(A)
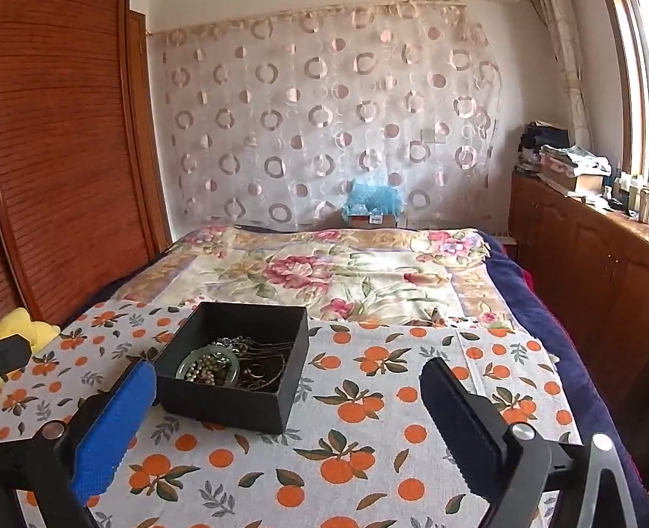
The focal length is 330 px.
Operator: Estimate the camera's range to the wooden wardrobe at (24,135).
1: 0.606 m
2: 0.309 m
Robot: 1
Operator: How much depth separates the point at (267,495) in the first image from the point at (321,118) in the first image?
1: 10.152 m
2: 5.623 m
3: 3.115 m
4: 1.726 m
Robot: 4
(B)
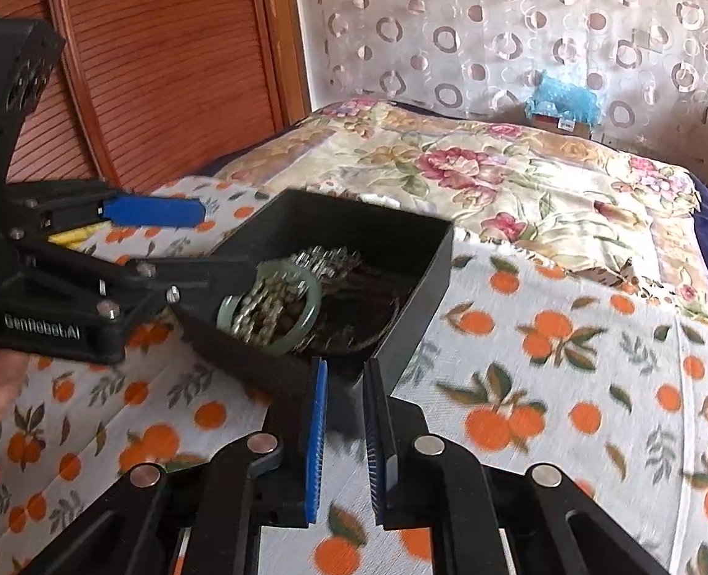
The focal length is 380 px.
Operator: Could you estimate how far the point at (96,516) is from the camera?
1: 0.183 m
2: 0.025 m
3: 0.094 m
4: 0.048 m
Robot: 4
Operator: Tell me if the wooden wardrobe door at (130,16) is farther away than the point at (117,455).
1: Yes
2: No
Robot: 1
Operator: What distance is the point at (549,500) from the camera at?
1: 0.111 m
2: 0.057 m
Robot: 2
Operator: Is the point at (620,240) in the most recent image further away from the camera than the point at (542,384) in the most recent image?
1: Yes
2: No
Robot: 1
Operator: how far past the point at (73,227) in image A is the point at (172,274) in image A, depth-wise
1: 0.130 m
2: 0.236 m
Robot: 2
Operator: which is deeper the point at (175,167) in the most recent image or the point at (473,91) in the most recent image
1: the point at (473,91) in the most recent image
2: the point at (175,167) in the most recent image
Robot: 1
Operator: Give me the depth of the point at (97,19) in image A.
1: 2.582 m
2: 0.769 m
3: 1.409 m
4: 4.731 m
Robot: 2
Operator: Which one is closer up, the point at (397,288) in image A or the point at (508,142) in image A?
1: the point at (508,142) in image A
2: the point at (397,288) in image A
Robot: 2
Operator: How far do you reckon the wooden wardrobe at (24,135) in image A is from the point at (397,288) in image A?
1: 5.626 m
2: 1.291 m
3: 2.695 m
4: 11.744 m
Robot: 2
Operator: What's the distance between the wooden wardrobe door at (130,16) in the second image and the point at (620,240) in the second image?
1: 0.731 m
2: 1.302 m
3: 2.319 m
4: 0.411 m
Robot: 2
